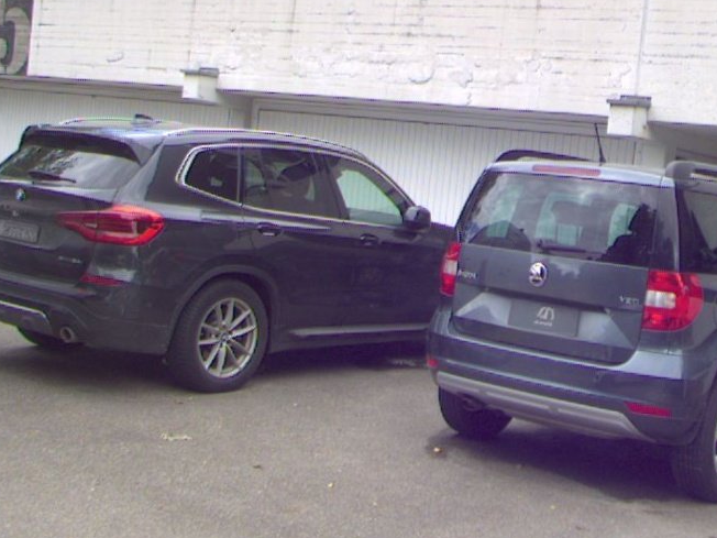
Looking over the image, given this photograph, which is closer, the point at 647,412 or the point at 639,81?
the point at 647,412

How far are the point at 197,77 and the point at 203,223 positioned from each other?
5957 millimetres

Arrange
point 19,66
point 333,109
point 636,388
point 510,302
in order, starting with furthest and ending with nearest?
1. point 19,66
2. point 333,109
3. point 510,302
4. point 636,388

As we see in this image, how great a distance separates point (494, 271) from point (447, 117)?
5.85m

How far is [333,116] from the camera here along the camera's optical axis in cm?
1229

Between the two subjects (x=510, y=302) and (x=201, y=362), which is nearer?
(x=510, y=302)

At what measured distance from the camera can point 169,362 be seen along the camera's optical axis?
24.8ft

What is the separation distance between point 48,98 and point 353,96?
5.91m

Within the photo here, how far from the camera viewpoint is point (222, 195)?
7.05 meters

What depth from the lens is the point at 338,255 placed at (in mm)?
7680

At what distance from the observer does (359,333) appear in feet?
26.5

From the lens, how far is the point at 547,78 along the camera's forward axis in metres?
9.89

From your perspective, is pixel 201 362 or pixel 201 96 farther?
pixel 201 96

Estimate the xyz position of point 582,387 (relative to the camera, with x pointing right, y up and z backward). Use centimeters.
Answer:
(109, -56, -520)

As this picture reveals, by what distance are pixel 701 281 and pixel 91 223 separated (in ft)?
11.7

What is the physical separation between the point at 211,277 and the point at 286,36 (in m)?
5.62

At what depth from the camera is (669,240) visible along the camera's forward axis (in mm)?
5117

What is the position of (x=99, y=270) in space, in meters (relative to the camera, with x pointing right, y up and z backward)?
(-1.46, 0.00, -6.57)

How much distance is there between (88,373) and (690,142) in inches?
228

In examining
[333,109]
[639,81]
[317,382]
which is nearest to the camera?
[317,382]

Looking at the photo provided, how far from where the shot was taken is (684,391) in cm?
505

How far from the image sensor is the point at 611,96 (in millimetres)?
9451

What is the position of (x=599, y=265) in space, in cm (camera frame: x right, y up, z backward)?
(119, 1, -527)
